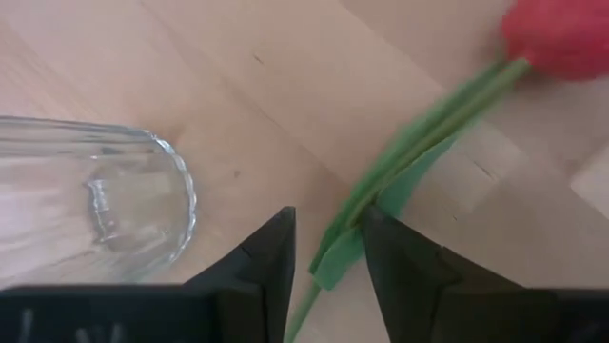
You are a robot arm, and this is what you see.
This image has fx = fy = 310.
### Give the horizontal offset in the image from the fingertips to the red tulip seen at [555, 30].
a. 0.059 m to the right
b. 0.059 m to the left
a

